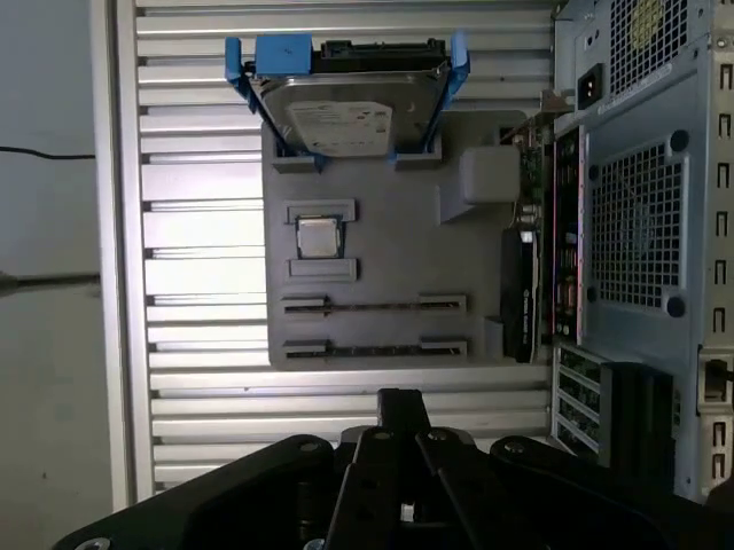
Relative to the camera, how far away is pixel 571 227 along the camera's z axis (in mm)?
332

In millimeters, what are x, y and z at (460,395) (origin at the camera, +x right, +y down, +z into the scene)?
(78, 98, 382)

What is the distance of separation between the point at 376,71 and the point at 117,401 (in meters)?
0.336

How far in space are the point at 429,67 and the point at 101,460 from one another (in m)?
1.365

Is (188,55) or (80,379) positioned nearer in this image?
(188,55)

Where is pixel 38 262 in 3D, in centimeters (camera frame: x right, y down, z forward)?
(-85.0, -4.5, 115.6)

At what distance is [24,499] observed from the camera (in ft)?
3.986

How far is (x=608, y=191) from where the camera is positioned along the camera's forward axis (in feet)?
0.937

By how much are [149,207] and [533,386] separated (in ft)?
1.166

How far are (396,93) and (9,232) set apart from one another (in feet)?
4.289

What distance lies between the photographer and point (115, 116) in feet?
1.223

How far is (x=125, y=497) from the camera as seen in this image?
1.249 ft

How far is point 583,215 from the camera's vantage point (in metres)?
0.315

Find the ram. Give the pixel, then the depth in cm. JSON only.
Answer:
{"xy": [374, 345], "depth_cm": 37.2}

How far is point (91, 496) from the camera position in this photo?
1210 mm

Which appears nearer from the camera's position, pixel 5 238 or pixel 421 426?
pixel 421 426

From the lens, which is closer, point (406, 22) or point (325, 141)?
point (325, 141)

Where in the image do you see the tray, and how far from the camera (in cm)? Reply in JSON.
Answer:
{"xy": [459, 275], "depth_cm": 36.9}

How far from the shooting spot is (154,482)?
38.4 cm
